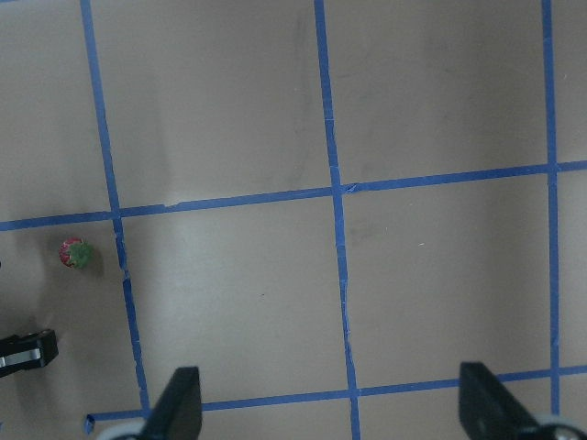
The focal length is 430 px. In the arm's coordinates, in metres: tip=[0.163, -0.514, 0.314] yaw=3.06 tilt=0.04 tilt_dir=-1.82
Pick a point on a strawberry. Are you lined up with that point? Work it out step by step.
Strawberry: at (74, 251)
Going straight down, the gripper lands at: (307, 253)
Error right in the image: about -0.245 m
Error up in the image: about 0.011 m
Image right, in the arm's axes = (cos(yaw), sin(yaw)) = (cos(3.06), sin(3.06)) = (-0.997, 0.082)
Image up, in the arm's axes = (-sin(yaw), cos(yaw)) = (-0.082, -0.997)
Move = error right * image right + error up * image up = -0.245 * (-0.997, 0.082) + 0.011 * (-0.082, -0.997) = (0.243, -0.031) m
New position = tip + move = (0.163, -0.514) + (0.243, -0.031) = (0.406, -0.545) m
Length of the move = sqrt(0.243^2 + (-0.031)^2) = 0.245 m
Lined up (within 0.02 m)? 0.245 >= 0.02, so no
